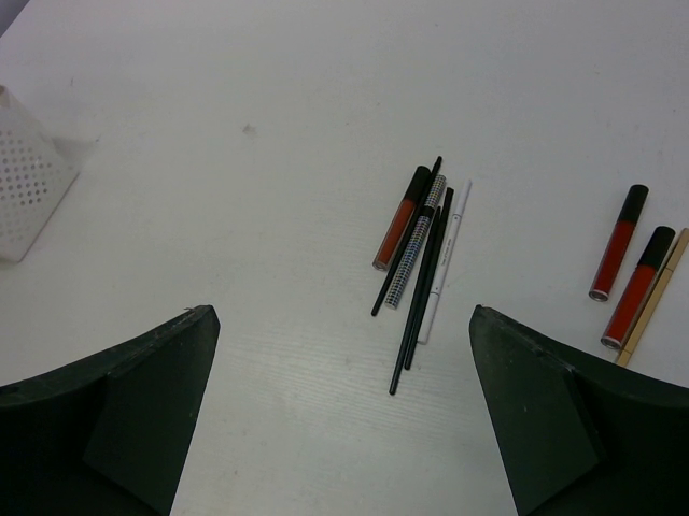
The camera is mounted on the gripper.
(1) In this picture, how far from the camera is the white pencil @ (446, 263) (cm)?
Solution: approximately 33.8 centimetres
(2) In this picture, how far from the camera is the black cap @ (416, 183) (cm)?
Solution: approximately 37.0 centimetres
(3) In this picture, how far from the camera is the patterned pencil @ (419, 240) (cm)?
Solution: approximately 34.8 centimetres
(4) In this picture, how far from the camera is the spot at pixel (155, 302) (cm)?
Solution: approximately 37.6 centimetres
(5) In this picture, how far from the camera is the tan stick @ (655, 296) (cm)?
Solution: approximately 29.6 centimetres
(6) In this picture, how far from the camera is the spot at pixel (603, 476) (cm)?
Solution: approximately 7.1 centimetres
